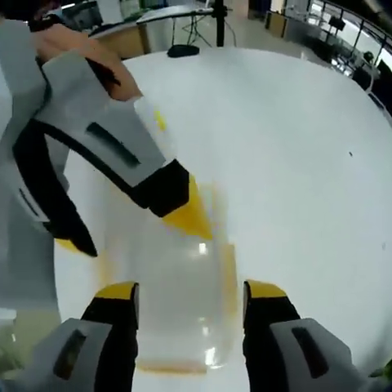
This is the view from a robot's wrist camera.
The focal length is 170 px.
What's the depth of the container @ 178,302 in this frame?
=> 0.179 metres
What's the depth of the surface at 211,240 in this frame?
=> 0.208 metres
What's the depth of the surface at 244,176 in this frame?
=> 0.239 metres
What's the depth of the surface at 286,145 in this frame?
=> 0.261 metres
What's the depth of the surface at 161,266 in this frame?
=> 0.196 metres
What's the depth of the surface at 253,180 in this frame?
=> 0.237 metres
